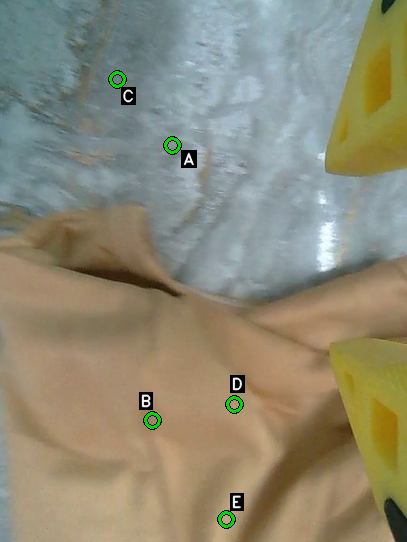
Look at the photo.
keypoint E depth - 134 mm.
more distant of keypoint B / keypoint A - Keypoint A.
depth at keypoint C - 150 mm.
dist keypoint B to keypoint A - 109 mm.
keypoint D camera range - 135 mm.
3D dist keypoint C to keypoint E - 177 mm.
